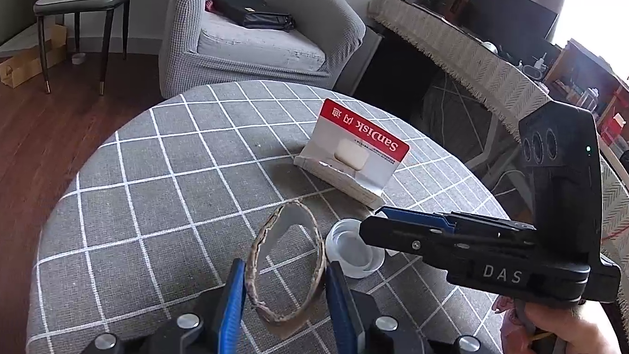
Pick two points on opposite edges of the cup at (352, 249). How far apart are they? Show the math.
Actual span ~ 4.1 cm
Edge pixels: (332, 226), (372, 273)
Span in the image = sqrt((372 - 332)**2 + (273 - 226)**2) = 62 px
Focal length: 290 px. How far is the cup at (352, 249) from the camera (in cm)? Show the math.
Distance = focal length * actual span / span in the image = 290 * 4.1 / 62 = 19.2 cm
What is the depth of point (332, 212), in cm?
20.3
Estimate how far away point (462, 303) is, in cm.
18.2
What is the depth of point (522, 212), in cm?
83.0
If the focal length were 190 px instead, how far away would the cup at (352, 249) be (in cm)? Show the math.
Distance = focal length * actual span / span in the image = 190 * 4.1 / 62 = 12.6 cm
